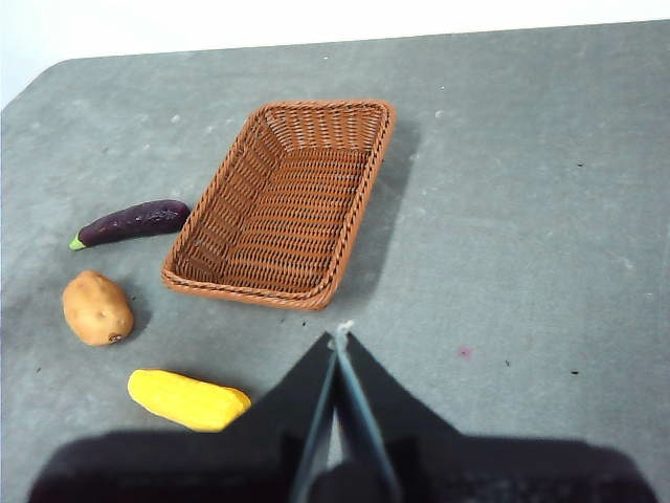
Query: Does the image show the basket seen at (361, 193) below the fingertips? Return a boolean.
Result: False.
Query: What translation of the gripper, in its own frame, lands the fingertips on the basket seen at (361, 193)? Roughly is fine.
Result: Right: 2 cm, then down: 5 cm, then forward: 35 cm.
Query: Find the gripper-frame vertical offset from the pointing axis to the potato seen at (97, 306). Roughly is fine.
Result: Down: 16 cm.
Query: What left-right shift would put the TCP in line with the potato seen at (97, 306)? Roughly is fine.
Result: Left: 25 cm.
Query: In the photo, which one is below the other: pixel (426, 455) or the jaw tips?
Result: Pixel (426, 455).
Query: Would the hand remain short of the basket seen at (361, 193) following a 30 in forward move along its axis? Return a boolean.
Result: False
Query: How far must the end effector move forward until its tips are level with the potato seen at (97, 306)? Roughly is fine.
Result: Approx. 32 cm.
